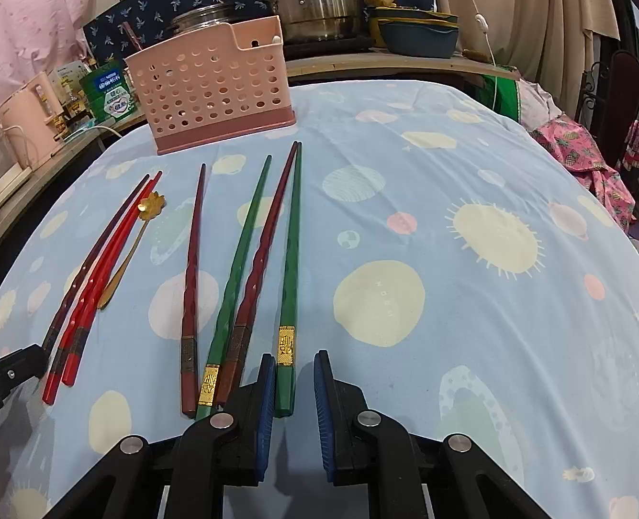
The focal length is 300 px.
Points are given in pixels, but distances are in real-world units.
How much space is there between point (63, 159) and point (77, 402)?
56.9 cm

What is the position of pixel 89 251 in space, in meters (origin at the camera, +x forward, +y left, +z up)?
(0.206, 0.202, 0.013)

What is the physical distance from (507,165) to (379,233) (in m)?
0.166

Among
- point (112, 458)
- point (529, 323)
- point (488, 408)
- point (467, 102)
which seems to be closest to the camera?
point (112, 458)

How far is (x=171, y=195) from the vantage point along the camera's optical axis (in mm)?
242

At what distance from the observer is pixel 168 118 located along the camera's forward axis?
0.305 metres

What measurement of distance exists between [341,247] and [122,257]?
16.4 centimetres

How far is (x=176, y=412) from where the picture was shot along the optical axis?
0.356 ft

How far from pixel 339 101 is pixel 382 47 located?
68.3 cm

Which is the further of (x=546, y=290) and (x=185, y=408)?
(x=546, y=290)

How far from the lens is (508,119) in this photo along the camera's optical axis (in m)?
0.320

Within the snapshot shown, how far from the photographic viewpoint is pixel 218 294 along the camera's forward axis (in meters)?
0.155

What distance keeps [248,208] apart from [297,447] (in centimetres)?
16.0

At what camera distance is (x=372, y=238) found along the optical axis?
0.171 m

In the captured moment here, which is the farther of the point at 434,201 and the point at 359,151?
the point at 359,151

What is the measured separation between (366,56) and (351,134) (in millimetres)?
551

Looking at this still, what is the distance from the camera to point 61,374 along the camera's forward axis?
12.3cm

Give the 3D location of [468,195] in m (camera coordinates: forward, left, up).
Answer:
(0.192, -0.108, 0.048)

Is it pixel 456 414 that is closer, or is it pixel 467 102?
pixel 456 414

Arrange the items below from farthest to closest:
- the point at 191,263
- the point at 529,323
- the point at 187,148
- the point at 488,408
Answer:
the point at 187,148
the point at 191,263
the point at 529,323
the point at 488,408

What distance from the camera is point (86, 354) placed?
0.436 feet

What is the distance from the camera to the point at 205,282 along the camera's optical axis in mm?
162

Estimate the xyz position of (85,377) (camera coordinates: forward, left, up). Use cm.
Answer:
(12.2, 13.5, -6.5)
